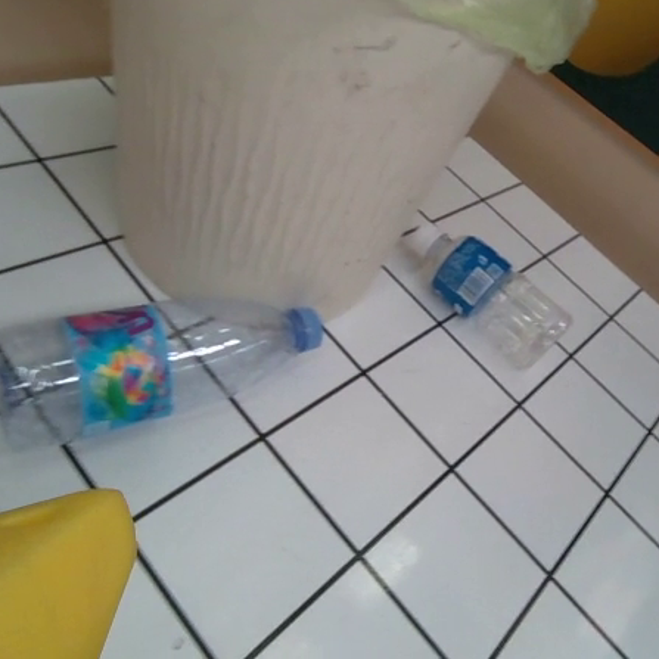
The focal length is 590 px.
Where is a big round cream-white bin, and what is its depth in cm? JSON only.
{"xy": [282, 128], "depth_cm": 30.8}
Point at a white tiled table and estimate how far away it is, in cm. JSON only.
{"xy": [428, 484], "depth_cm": 41.9}
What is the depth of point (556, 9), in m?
0.300
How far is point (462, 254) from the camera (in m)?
0.509
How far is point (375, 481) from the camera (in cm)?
40.4
